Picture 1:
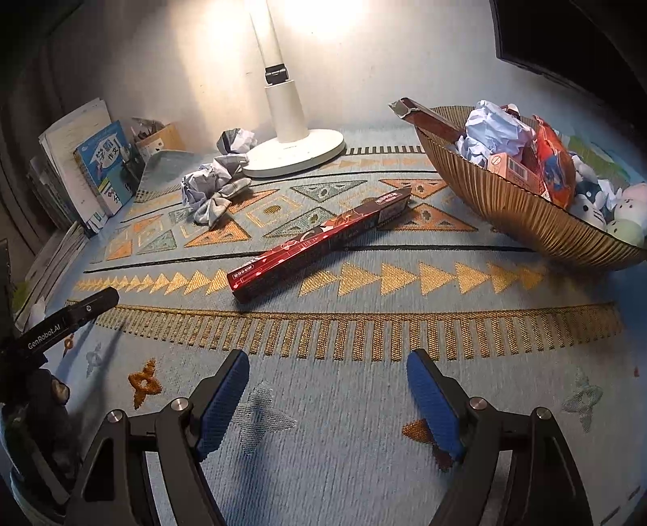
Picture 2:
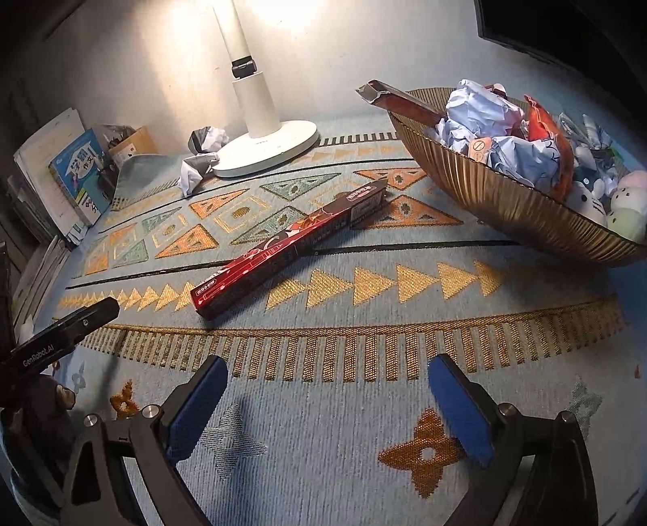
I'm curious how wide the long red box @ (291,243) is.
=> 2 cm.
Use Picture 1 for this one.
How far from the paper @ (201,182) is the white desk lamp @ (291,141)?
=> 16 cm.
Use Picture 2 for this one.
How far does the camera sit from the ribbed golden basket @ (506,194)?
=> 9 cm.
